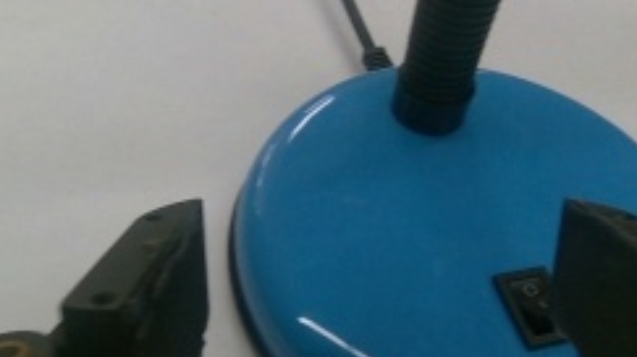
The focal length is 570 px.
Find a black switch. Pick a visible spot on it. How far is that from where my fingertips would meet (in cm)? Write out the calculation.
Where the fingertips would meet: at (373, 241), depth ≈ 11.2 cm
Black switch: at (525, 284), depth ≈ 14.5 cm
Ahead = object depth − fingertip depth = 14.5 − 11.2 = 3.3 cm
Right of the fingertips ≈ 4.2 cm
Down from the fingertips ≈ 1.2 cm
Total distance = √(ahead² + right² + down²) = √(3.3² + 4.2² + 1.2²) = 5.5 cm
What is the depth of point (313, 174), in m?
0.17
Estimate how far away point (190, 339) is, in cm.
8.7
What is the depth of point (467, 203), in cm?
16.2
